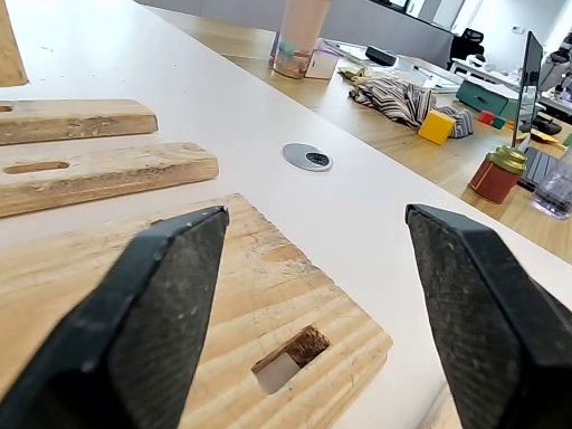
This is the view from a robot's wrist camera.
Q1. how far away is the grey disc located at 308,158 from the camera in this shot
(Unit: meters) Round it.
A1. 0.37

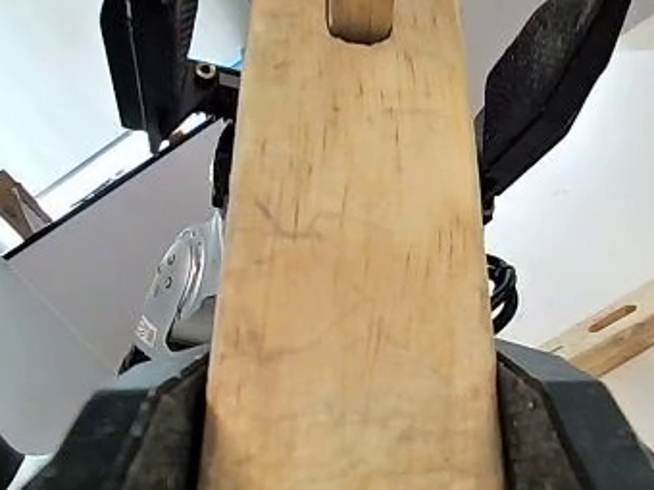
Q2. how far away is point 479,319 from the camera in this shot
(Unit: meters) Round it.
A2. 0.09

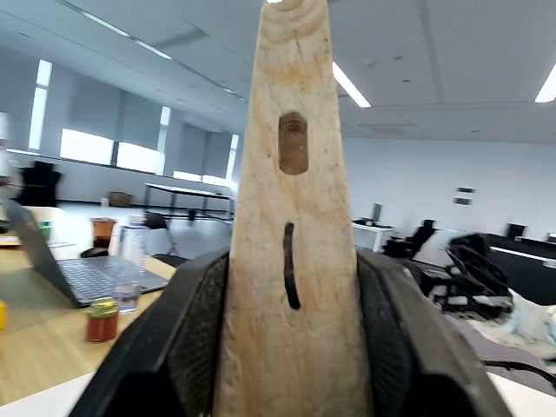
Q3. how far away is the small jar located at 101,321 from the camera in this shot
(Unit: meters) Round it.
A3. 0.47

